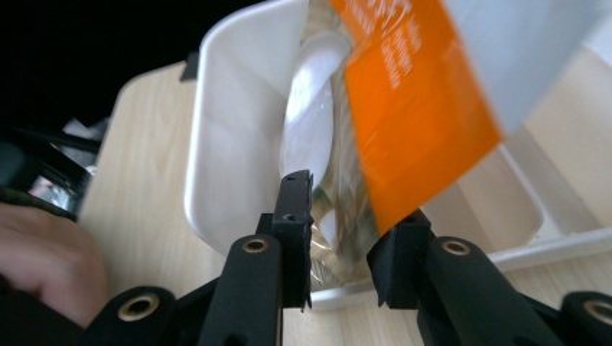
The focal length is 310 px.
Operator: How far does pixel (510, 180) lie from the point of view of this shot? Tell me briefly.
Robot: In this image, the depth of pixel (510, 180) is roughly 17.4 cm.
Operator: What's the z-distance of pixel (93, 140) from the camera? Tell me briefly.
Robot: Measured from the camera, pixel (93, 140) is 122.4 cm away.
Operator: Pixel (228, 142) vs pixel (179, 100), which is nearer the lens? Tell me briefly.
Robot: The nearer to the camera, of pixel (228, 142) and pixel (179, 100), is pixel (228, 142).
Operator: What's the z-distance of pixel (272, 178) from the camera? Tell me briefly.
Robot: Along the camera's viewing axis, pixel (272, 178) is 19.2 cm out.
